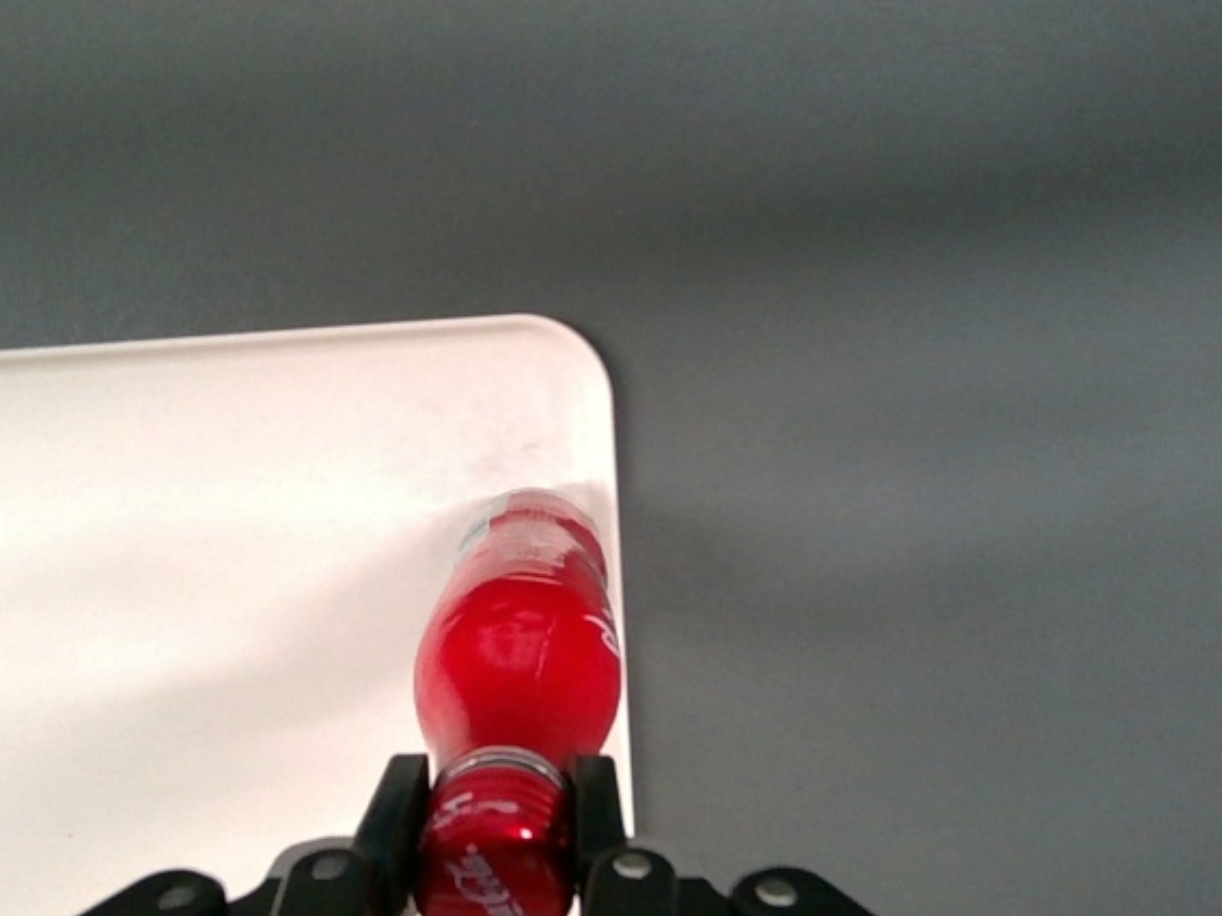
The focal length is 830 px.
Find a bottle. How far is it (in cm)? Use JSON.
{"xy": [520, 669], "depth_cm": 16.8}
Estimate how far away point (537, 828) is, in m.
0.127
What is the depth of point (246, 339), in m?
0.320
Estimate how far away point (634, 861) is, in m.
0.109
